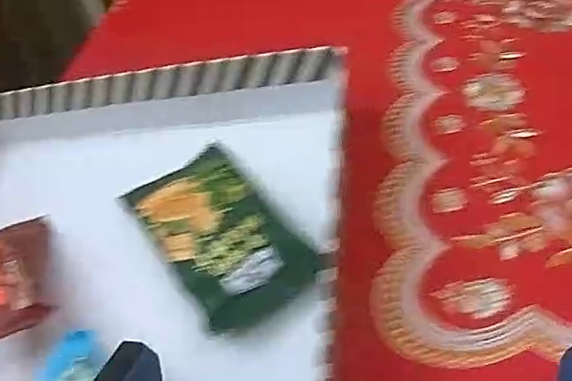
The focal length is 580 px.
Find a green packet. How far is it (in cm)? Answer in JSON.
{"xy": [223, 240], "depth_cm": 22.2}
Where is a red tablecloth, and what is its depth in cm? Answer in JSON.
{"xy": [457, 235], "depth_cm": 22.7}
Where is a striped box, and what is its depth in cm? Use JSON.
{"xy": [141, 82], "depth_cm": 26.3}
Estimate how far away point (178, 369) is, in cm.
20.0
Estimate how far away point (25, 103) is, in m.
0.27
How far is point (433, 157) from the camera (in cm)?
25.4
